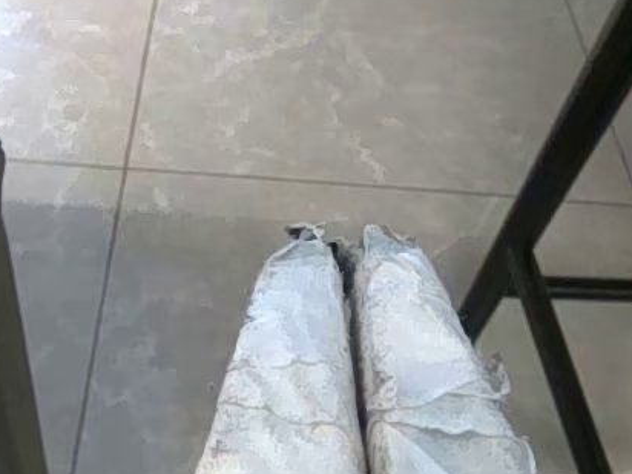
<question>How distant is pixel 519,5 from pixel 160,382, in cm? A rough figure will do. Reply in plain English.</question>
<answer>My estimate is 88 cm.</answer>
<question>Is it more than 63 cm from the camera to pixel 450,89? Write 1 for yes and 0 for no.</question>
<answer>1</answer>
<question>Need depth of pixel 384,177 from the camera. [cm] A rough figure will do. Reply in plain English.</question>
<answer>Pixel 384,177 sits about 118 cm away.</answer>
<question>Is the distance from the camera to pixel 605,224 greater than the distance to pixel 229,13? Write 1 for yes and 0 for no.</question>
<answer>0</answer>
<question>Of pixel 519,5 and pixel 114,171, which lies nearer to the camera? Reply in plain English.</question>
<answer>I'd say pixel 114,171.</answer>
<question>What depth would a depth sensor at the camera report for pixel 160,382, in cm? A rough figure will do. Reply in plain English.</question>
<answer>I'd estimate 92 cm.</answer>
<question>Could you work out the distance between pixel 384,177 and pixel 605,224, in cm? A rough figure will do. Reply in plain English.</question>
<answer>It's about 26 cm.</answer>
